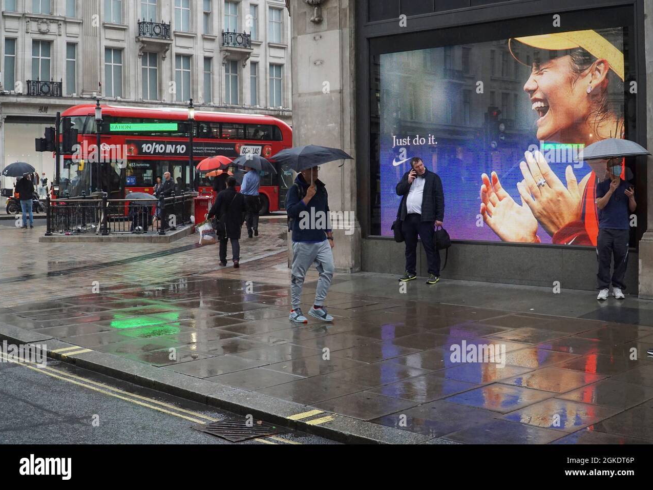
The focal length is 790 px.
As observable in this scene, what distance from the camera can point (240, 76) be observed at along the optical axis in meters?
47.8

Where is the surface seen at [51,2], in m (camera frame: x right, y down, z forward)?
(-14.40, -12.67, 41.54)

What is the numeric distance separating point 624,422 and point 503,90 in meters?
7.43

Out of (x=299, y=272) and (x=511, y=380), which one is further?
(x=299, y=272)

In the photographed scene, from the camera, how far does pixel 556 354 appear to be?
7230 millimetres

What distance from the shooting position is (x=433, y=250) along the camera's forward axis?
38.9ft

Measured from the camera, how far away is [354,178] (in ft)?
43.5

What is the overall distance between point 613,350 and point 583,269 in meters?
3.72

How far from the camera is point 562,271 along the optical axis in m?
11.1

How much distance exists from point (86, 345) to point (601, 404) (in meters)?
4.92

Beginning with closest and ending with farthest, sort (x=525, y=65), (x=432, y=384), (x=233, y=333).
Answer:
(x=432, y=384) → (x=233, y=333) → (x=525, y=65)

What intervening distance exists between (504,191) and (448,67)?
7.13 ft

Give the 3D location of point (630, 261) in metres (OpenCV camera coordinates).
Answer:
(4.02, 0.22, 10.48)

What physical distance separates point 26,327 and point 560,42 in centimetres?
798

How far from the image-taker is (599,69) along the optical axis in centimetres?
1081

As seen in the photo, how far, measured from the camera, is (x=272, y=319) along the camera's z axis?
9.31m

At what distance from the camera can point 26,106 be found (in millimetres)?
40474

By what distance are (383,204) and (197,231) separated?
35.0 ft

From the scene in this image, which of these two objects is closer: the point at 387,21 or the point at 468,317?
the point at 468,317

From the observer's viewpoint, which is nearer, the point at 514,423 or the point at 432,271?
the point at 514,423

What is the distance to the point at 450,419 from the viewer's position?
5316 millimetres

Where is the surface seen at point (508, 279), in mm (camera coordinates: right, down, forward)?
(2676, 500, 11640)
